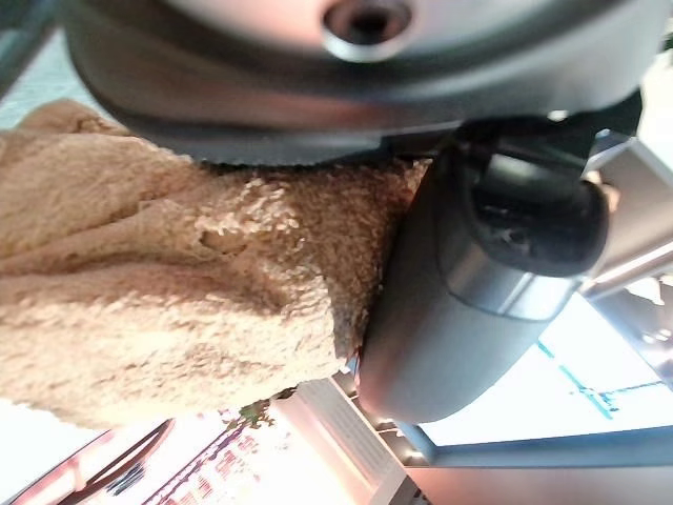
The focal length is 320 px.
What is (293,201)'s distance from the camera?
2.70 inches

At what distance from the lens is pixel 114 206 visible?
8.2 centimetres

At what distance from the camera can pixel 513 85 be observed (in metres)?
0.049

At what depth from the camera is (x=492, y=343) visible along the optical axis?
0.220 feet

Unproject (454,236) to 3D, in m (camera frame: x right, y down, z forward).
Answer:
(0.020, -0.006, 0.061)

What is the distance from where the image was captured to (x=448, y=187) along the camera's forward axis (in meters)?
0.061

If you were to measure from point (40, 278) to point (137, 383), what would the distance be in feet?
0.103

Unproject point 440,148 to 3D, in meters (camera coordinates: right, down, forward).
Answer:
(0.019, -0.025, 0.066)

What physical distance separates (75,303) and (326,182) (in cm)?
5.7

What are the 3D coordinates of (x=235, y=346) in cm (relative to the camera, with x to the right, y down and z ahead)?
(-2.7, 1.9, 7.5)

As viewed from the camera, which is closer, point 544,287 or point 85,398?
point 544,287

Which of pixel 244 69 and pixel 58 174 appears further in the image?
pixel 58 174

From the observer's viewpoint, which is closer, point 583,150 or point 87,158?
point 583,150

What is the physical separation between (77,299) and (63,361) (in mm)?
16

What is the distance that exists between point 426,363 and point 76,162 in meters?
0.106

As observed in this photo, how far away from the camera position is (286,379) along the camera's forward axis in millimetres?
86

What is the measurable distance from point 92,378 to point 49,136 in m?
0.069

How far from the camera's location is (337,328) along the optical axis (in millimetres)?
77

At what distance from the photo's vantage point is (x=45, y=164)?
87 mm

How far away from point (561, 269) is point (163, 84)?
70 millimetres

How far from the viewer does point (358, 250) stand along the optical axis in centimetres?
7.3
